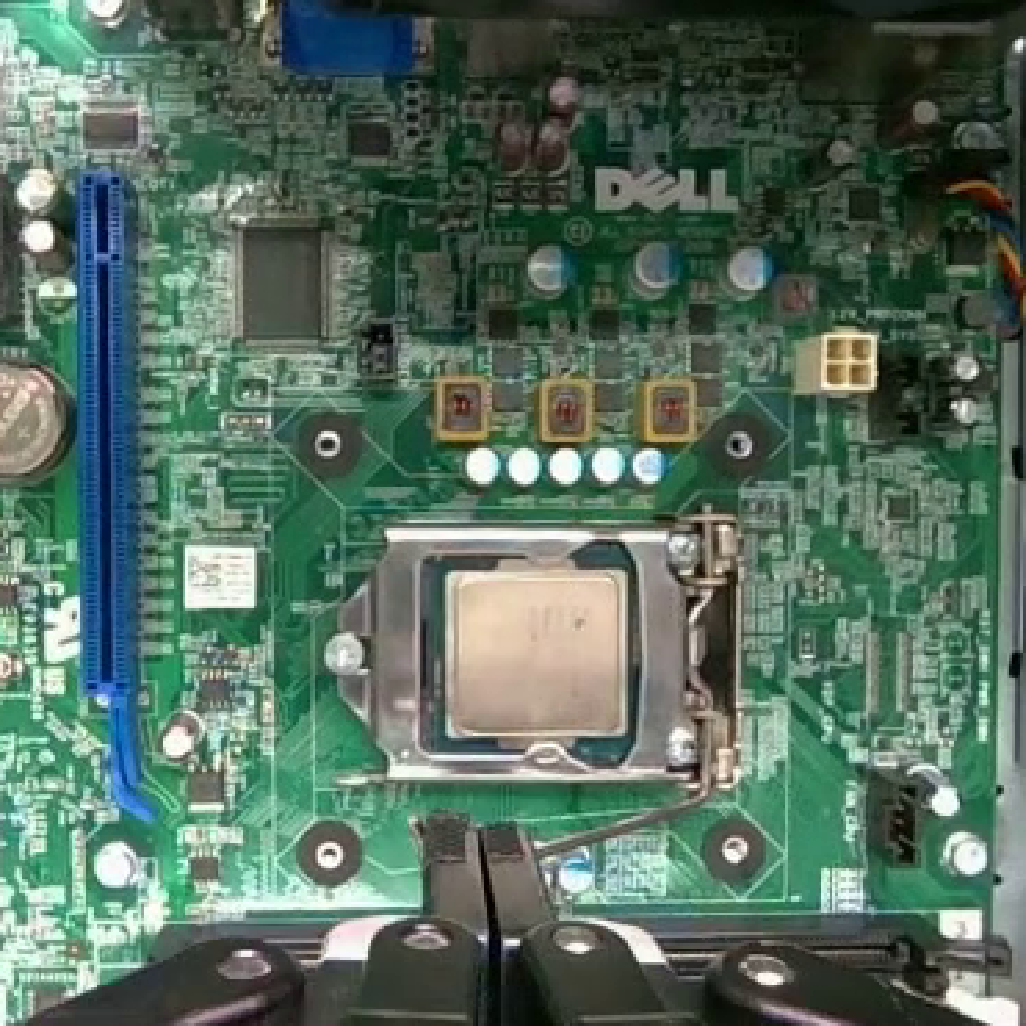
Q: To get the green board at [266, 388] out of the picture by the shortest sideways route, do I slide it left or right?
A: Left
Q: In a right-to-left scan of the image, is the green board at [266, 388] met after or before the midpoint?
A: After
